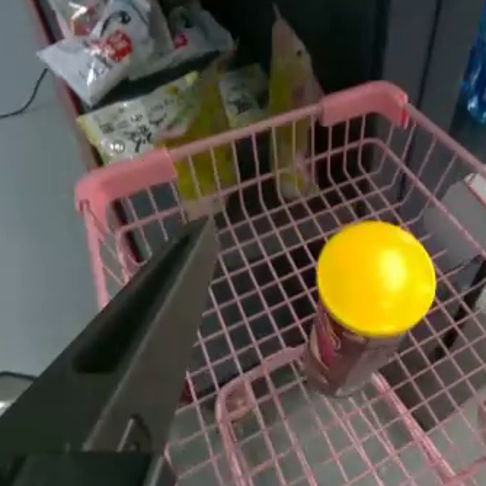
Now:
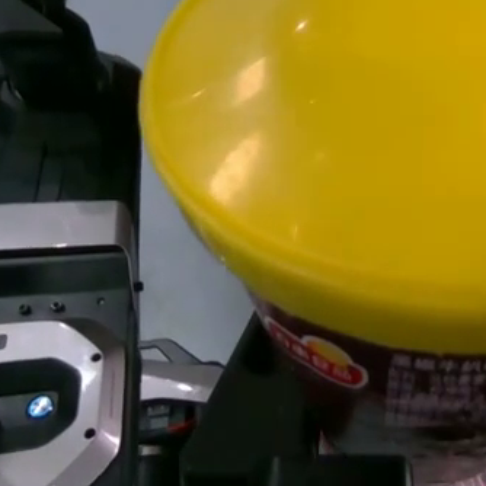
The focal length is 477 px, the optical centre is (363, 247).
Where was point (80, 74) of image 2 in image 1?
out of view
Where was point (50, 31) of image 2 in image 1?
out of view
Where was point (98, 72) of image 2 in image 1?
out of view
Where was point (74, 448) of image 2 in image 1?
out of view
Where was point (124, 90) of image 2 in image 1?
out of view
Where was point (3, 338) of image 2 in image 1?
out of view
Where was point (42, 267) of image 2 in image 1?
out of view
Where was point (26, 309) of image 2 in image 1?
out of view
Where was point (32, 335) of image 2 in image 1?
out of view
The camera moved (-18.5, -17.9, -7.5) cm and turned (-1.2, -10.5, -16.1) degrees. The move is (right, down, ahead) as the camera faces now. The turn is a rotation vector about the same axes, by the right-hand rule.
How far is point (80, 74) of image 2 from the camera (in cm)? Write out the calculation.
Same point in image 1: out of view, so can't triangulate
Depth ~ 45.8 cm
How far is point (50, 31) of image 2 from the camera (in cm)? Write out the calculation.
Same point in image 1: out of view, so can't triangulate
Depth ~ 41.7 cm
